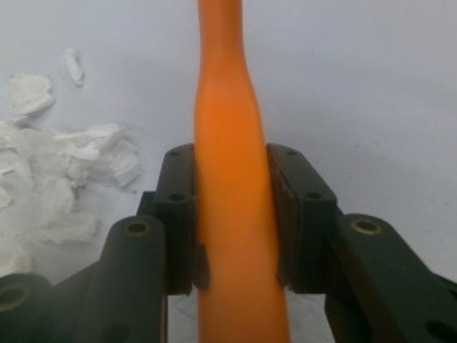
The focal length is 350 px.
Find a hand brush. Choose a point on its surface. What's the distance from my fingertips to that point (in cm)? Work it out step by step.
Where the fingertips would meet: at (226, 171), depth ≈ 11.2 cm
Hand brush: at (229, 121), depth ≈ 9.4 cm
Forward = object depth - fingertip depth = 9.4 - 11.2 = -1.8 cm
Right of the fingertips ≈ -0.1 cm
Down from the fingertips ≈ -1.5 cm
Straight-line distance = √(forward² + right² + down²) = √((-1.8)² + (-0.1)² + (-1.5)²) = 2.3 cm
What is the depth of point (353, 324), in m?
0.062
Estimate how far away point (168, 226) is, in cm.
7.6
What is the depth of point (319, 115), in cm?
18.7
